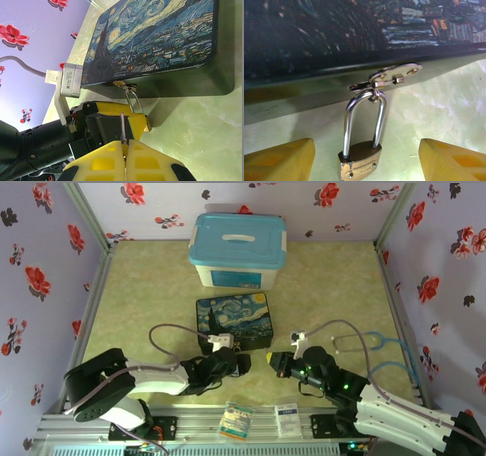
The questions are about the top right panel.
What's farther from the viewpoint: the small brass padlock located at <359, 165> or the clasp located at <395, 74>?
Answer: My answer is the small brass padlock.
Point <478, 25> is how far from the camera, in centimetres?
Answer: It's roughly 7.7 cm from the lens.
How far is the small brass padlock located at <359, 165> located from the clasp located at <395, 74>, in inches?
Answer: About 2.8 in apart.
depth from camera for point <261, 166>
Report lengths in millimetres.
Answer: About 60 mm.
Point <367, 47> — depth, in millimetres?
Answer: Roughly 42 mm from the viewpoint.
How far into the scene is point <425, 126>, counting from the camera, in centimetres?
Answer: That's 15.7 cm.
